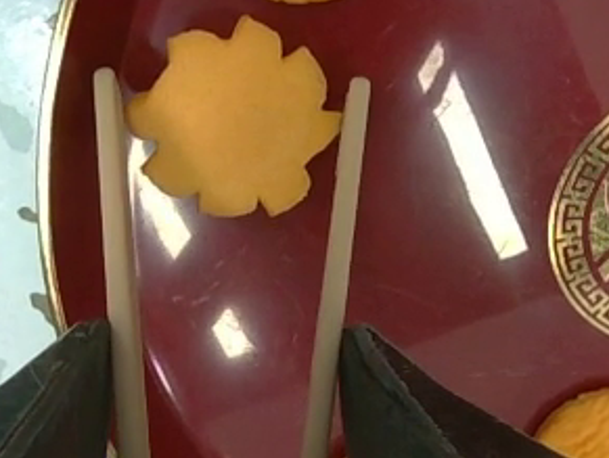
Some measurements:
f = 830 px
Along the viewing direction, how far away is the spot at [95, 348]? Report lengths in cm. It's 12.7 cm away.
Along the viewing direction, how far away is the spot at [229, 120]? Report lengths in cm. It's 17.7 cm away.
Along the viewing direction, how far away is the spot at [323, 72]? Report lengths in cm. It's 18.8 cm away.
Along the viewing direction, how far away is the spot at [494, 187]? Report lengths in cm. It's 19.8 cm away.
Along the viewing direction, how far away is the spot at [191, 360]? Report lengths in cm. It's 21.5 cm away.
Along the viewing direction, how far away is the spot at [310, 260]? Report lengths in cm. It's 20.5 cm away.
